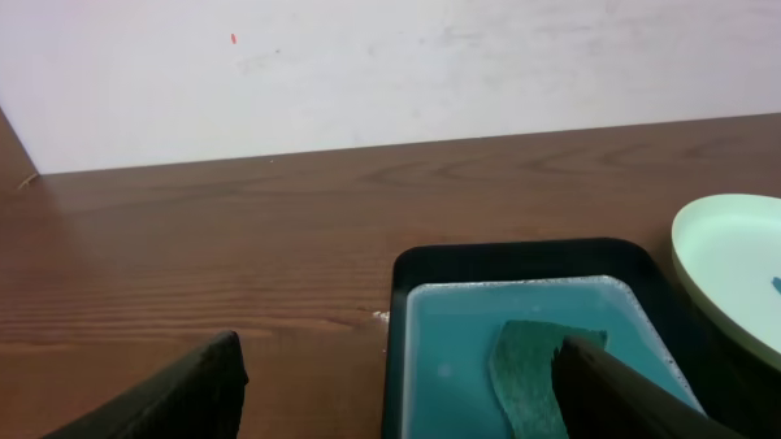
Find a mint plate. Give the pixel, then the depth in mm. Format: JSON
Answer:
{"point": [747, 264], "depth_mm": 308}
